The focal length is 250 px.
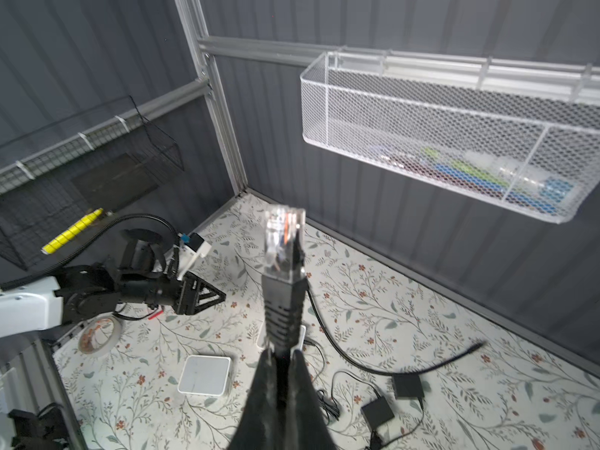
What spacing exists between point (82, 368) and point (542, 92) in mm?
973

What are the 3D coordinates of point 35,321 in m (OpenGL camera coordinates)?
(-0.371, -0.127, -0.331)

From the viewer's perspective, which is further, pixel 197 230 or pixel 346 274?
pixel 197 230

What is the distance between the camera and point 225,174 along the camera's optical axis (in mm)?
938

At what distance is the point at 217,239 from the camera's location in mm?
814

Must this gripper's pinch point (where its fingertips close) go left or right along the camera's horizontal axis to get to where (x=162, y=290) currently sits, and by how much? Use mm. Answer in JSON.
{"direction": "left", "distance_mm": 250}

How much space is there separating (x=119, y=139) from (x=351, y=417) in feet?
2.545

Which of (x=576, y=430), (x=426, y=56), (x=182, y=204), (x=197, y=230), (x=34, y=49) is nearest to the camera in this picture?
(x=426, y=56)

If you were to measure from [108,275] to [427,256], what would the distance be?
687mm

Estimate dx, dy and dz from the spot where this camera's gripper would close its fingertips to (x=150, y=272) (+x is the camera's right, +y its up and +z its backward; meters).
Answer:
(-0.265, -0.031, -0.348)

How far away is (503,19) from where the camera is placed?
33.5 centimetres

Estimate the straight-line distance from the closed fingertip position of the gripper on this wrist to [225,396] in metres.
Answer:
0.541

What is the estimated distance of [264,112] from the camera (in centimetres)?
70.1

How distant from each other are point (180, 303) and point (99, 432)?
31.8 centimetres

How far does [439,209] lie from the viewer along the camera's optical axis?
21.75 inches

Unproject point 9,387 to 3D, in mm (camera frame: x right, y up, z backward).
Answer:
(-694, -364, -563)

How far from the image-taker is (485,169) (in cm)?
36.5

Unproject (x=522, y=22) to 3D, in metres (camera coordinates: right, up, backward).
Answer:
(0.273, 0.234, -0.328)

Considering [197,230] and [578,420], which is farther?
[197,230]

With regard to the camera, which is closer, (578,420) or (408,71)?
(408,71)

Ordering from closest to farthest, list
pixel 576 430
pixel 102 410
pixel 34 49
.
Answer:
pixel 34 49, pixel 576 430, pixel 102 410

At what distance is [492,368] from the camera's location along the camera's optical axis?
0.534 meters

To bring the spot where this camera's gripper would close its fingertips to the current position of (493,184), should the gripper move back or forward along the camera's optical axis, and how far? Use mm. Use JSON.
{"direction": "forward", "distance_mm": 253}

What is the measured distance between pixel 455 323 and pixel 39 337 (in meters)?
1.045

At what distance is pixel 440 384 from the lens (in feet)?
1.712

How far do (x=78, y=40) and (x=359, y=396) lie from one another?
0.876m

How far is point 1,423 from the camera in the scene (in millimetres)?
370
